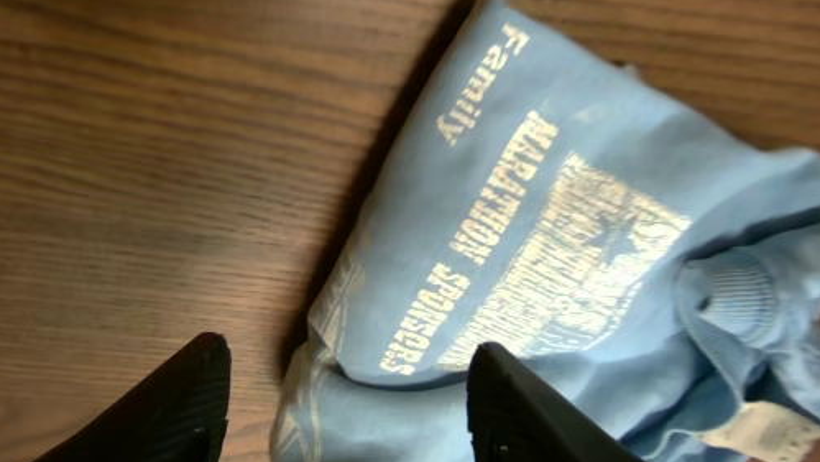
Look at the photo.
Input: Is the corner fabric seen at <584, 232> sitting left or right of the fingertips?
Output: right
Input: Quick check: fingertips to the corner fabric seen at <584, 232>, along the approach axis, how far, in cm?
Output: 7.7cm
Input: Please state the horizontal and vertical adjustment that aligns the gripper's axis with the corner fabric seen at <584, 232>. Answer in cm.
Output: right 7.6cm; down 2.1cm
